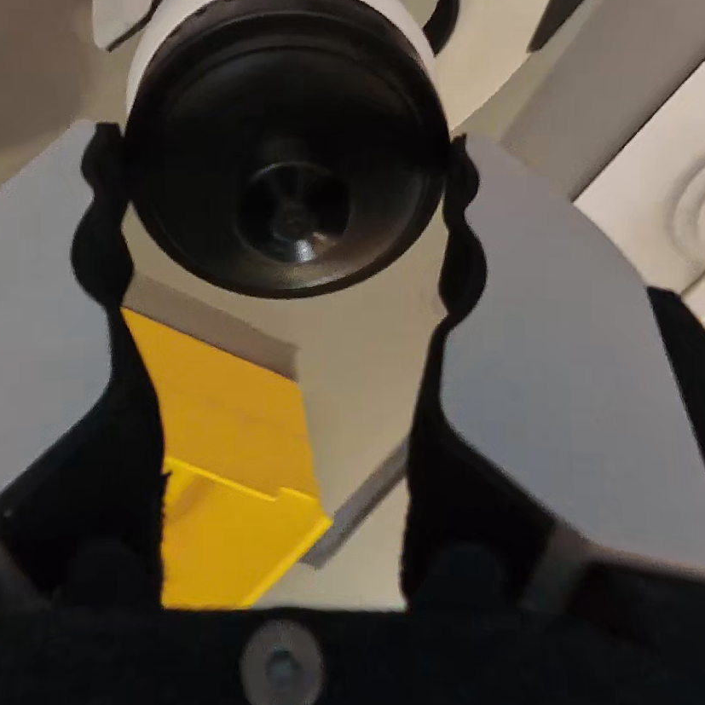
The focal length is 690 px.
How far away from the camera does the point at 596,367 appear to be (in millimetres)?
83

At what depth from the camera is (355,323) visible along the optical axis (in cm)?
43.8

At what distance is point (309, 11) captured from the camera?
0.112m

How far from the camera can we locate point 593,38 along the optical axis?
32.0 centimetres

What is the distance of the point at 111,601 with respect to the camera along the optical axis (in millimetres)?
60

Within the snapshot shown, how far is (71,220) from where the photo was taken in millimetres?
93

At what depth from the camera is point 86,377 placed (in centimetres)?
7.6

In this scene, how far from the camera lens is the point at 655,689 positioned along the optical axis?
2.26 inches
